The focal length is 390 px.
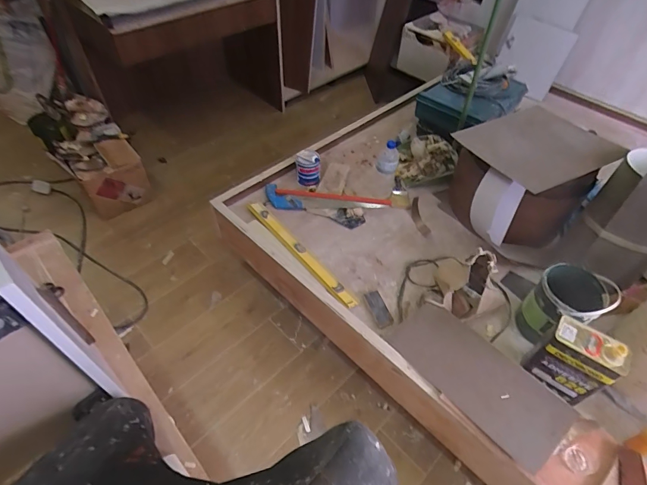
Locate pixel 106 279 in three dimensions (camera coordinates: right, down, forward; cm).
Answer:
(-81.1, 13.9, 147.1)

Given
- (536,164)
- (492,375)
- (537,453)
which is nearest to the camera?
(537,453)

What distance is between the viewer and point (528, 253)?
51.84 inches

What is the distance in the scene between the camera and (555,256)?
127.1 cm

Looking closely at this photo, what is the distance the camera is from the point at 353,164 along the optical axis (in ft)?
5.35

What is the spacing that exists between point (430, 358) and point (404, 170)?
2.583ft

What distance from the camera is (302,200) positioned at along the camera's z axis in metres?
1.42

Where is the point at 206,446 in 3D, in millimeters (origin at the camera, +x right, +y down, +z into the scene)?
(-386, 676, 1290)

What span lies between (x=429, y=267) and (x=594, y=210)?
20.55 inches

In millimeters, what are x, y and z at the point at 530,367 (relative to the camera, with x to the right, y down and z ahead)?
(564, 341, 1031)

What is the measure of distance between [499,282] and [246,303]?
0.94 m

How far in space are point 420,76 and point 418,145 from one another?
32.46 inches

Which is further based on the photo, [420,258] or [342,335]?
[420,258]

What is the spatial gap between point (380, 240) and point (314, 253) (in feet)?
0.80

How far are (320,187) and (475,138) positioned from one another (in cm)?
57.2

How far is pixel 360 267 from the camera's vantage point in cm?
128.8

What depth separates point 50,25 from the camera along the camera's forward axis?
51.95 inches

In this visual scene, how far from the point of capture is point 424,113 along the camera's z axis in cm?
162.1

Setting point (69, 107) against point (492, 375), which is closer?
point (492, 375)

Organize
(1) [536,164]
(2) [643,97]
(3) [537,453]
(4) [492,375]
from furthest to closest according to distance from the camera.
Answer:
(2) [643,97] → (1) [536,164] → (4) [492,375] → (3) [537,453]

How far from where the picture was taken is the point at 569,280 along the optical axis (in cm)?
106.2

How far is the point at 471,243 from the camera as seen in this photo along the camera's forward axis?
55.13 inches

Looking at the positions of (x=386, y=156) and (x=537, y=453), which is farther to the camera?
(x=386, y=156)
